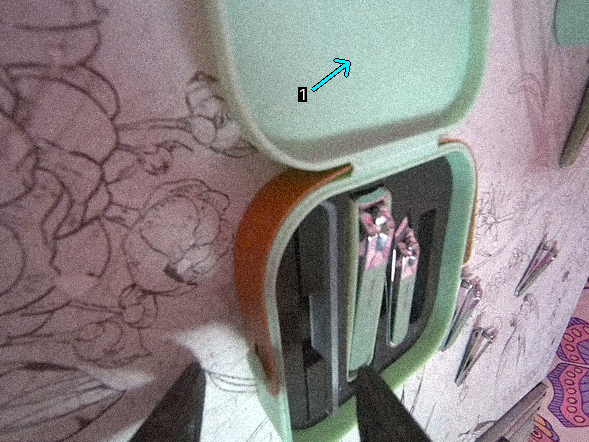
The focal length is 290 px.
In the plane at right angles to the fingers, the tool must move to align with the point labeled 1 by 1.8 centimetres right and 8.8 centimetres up.
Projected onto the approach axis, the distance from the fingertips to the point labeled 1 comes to 2.5 centimetres.
